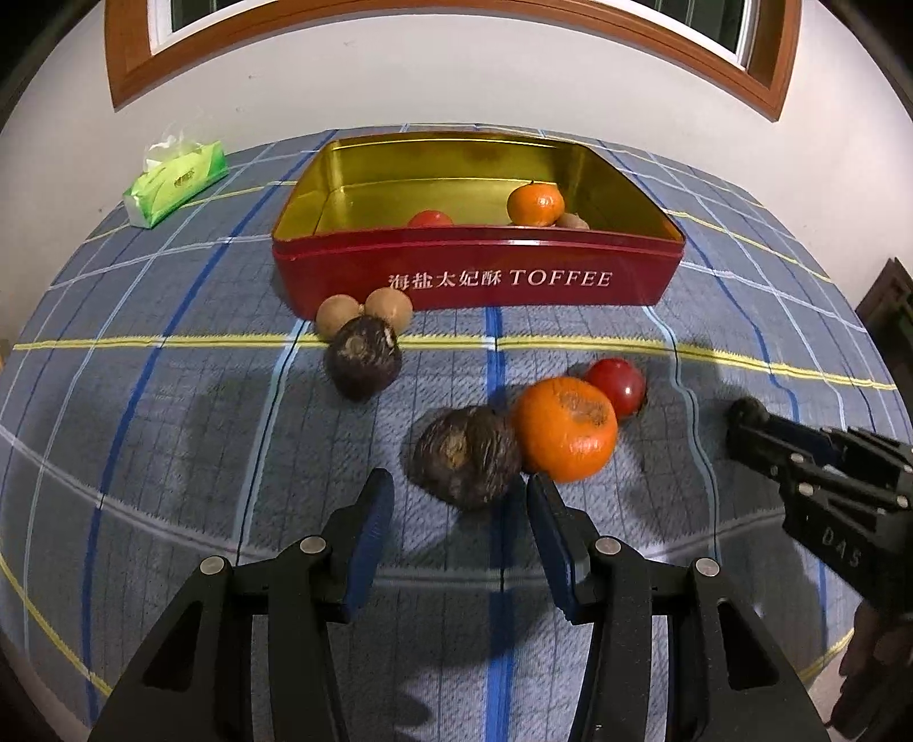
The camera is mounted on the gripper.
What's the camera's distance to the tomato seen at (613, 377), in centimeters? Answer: 13.8 cm
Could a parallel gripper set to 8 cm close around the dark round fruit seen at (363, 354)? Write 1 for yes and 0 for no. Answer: 1
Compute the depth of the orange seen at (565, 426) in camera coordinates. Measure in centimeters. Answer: 11.8 cm
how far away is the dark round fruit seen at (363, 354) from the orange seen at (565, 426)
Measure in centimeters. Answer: 8.5 cm
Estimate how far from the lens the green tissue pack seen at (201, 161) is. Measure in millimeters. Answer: 276 mm
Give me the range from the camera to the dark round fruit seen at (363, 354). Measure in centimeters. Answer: 14.2 cm
